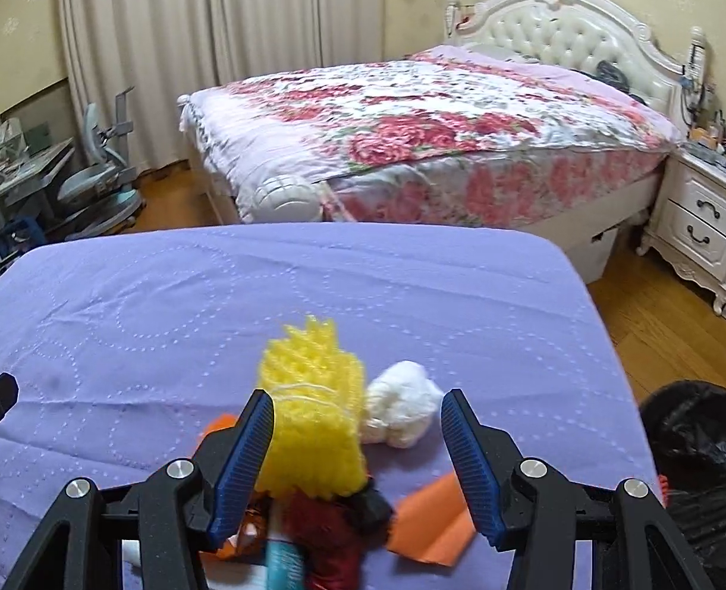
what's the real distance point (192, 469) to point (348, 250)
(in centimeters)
roughly 26.8 centimeters

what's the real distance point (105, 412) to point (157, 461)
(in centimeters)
roughly 6.4 centimeters

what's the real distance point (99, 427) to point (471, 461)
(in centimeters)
roughly 23.4 centimeters

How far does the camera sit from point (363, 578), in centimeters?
roughly 12.9 centimeters

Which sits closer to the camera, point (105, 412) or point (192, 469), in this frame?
point (192, 469)

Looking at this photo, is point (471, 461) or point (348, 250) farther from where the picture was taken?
point (348, 250)

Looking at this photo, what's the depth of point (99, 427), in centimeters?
roughly 18.7 centimeters

